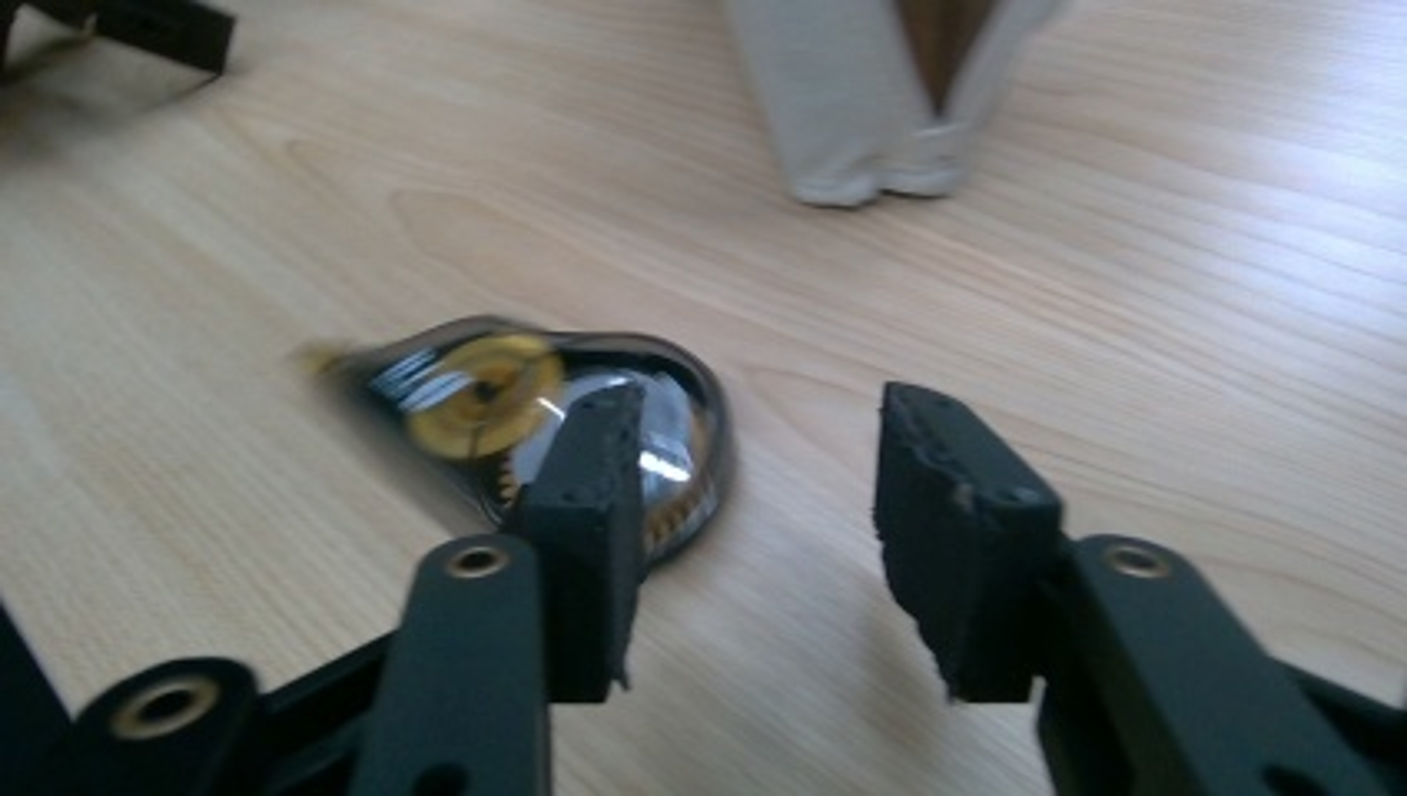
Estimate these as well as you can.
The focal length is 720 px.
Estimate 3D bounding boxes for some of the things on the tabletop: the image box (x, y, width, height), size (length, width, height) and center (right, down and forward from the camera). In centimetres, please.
- black plastic part: [873, 385, 192, 318], [4.5, 1.6, 4.4], [3.4, 2.1, 10.4] cm

